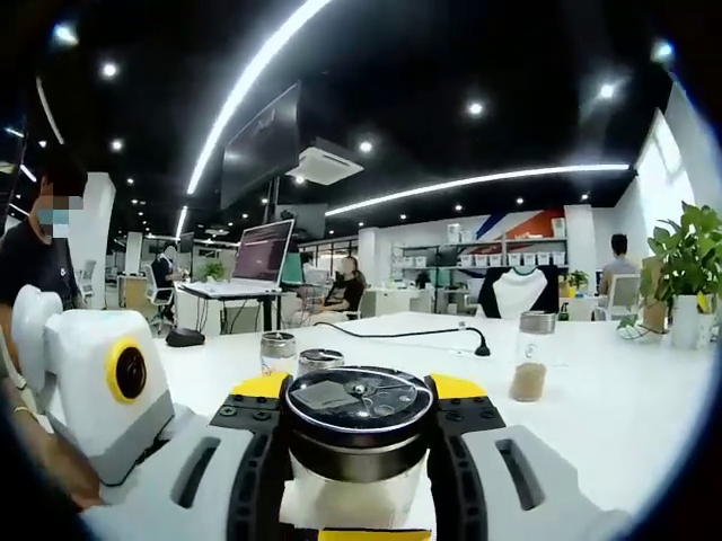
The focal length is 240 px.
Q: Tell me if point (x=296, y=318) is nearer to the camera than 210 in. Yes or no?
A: yes
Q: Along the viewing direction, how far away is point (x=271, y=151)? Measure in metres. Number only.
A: 0.703
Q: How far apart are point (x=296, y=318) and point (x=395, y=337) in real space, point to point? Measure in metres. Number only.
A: 1.659
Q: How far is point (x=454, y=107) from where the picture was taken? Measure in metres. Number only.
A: 2.141
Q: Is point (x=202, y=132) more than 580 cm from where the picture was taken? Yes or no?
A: no
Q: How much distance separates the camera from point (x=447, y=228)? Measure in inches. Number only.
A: 211.5
